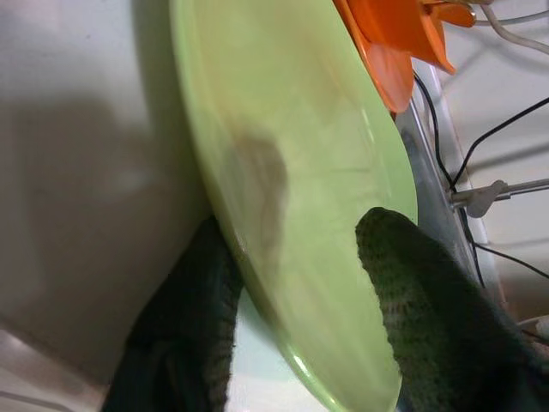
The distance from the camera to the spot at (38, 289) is 2.6 inches.
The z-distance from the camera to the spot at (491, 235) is 26.4 inches.
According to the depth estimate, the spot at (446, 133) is 22.0 inches from the camera.
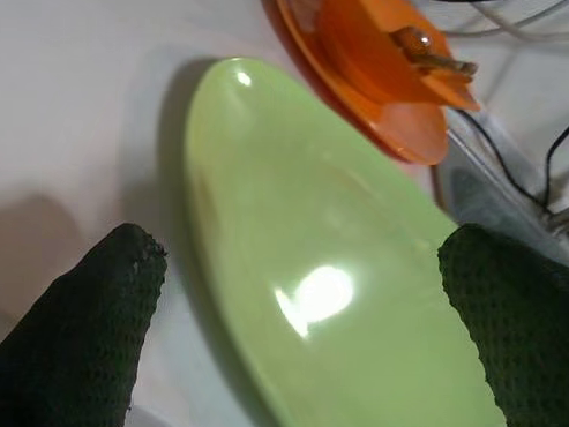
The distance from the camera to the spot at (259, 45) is 12.4 inches.
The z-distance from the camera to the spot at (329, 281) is 8.4 inches.
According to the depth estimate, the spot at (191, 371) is 5.7 inches from the camera.
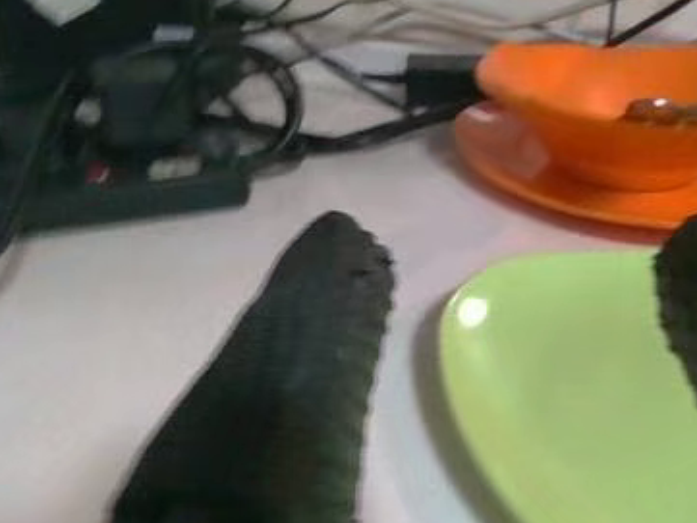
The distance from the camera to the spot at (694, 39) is 23.3 inches.
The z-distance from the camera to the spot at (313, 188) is 17.9 inches.
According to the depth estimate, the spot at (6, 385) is 11.5 inches from the camera.
